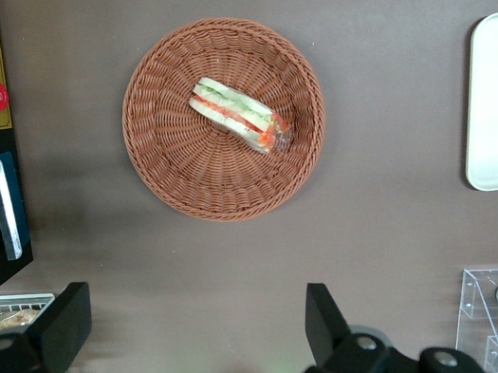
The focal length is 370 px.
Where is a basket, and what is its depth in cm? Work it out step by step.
Pixel: (194, 165)
Edges: (223, 18), (223, 220)
Apparent size = 220 − 18 = 202 px
Physical size ≈ 29.2 cm
Depth = focal length × physical size ÷ apparent size = 370 × 29.2 ÷ 202 = 53.5 cm
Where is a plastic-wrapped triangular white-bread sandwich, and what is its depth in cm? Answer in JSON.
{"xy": [224, 104], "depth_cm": 50.1}
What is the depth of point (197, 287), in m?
0.661
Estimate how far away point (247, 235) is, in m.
0.632
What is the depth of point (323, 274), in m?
0.643
